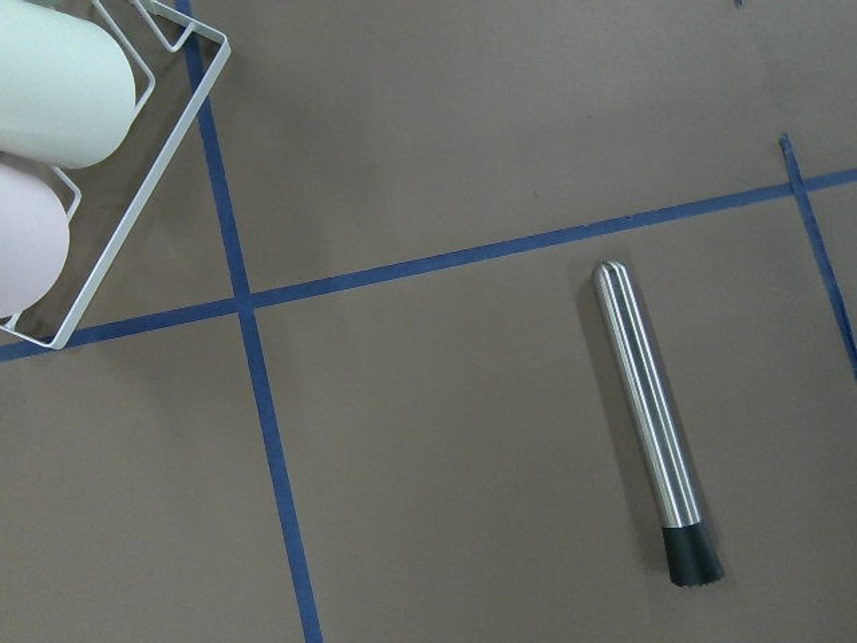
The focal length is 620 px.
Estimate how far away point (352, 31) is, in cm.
42.9
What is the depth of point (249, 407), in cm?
38.3
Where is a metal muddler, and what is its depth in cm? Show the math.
Position in the image: (691, 556)
Edges: (603, 262), (699, 583)
Size in the image = √((699 − 603)² + (583 − 262)²) = 335 px
Actual size ≈ 20.7 cm
Distance = focal length × actual size ÷ size in the image = 620 × 20.7 ÷ 335 = 38.3 cm
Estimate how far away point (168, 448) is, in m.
0.37
